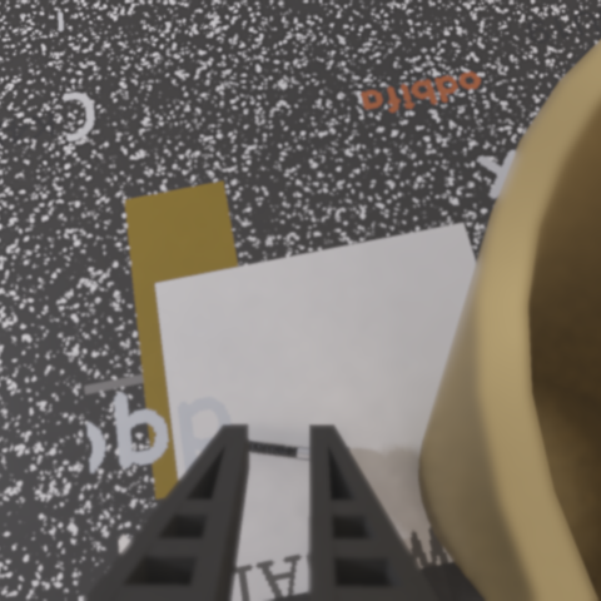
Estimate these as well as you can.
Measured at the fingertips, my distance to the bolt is 15 mm.
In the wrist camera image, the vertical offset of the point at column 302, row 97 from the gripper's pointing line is 61 mm up.
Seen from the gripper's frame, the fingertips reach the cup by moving 59 mm to the right, 21 mm up and 4 mm forward.
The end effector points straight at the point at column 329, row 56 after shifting 12 mm to the right and 72 mm up.
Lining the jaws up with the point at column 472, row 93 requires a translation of 51 mm to the right and 63 mm up.
